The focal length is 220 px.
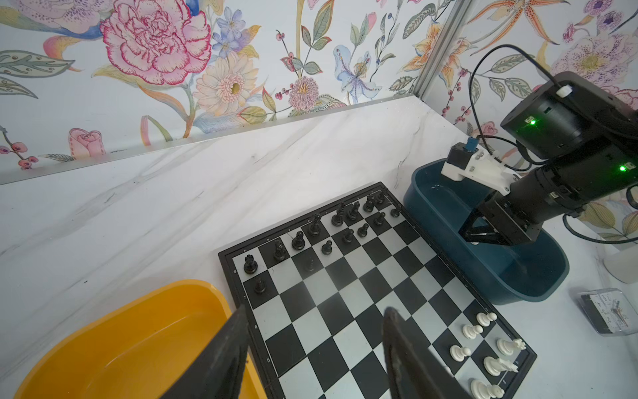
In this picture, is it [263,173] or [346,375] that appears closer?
[346,375]

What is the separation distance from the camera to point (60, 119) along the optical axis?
36.5 centimetres

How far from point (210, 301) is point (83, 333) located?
104mm

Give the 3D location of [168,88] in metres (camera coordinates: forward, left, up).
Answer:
(0.418, 0.276, 0.184)

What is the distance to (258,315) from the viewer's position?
0.896 ft

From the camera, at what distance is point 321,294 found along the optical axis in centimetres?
30.0

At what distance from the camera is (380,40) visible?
60.7 centimetres

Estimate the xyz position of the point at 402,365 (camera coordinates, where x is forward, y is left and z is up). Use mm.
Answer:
(75, -29, -54)

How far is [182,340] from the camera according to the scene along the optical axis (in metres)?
0.259

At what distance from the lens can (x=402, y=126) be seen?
2.073 ft

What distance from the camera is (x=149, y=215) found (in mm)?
350

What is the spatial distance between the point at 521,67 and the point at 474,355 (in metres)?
0.665

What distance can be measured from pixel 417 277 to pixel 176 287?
1.042ft

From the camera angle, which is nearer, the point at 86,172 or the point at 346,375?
the point at 346,375

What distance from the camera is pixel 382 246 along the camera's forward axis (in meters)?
0.360

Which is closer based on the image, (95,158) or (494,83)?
(95,158)

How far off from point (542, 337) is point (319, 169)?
438 mm

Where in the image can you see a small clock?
(608, 310)
